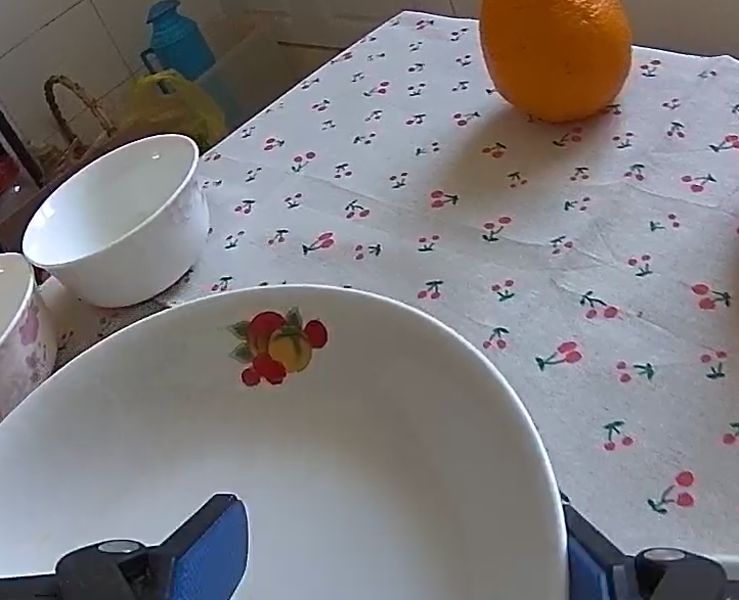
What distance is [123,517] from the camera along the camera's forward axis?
0.184m

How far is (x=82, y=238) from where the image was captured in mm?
426

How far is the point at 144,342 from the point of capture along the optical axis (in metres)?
0.197

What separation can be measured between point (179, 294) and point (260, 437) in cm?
23.4

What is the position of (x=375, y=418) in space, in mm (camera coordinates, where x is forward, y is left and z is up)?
(171, -1, -27)

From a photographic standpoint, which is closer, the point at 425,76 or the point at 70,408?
the point at 70,408

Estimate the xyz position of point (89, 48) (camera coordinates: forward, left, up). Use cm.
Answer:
(175.4, 70.2, 63.6)

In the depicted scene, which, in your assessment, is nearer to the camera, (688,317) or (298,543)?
(298,543)

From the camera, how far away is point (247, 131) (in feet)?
1.702

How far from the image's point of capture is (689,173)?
0.338m

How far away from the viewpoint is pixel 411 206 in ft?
1.280

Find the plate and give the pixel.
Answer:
[255, 488]

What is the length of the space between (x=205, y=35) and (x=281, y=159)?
62.25 inches

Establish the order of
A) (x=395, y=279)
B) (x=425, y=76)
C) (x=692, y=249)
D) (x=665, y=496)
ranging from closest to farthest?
(x=665, y=496) < (x=692, y=249) < (x=395, y=279) < (x=425, y=76)

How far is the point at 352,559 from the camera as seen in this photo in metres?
0.158

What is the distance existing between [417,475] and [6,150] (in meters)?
1.605

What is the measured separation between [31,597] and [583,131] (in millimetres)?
365

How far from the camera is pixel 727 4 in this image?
93.1 cm
